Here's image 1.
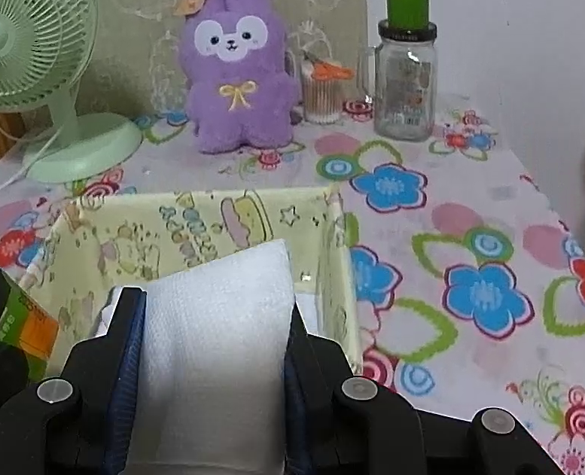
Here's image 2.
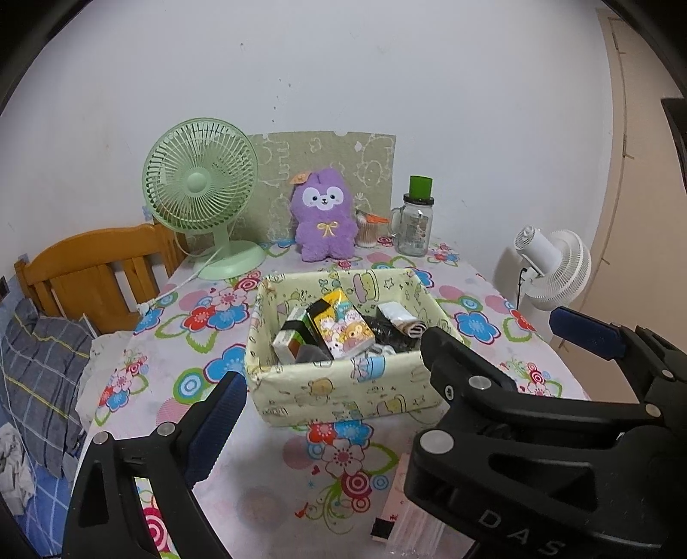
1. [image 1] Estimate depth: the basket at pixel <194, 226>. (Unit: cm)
32.3
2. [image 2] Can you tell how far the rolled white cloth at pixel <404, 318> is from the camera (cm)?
30.1
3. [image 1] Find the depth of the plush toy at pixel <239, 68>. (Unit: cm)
51.4
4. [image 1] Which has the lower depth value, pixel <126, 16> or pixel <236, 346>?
pixel <236, 346>
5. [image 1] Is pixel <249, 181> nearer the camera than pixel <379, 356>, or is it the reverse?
pixel <379, 356>
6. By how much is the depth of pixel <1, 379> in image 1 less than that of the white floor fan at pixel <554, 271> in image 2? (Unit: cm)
51.3
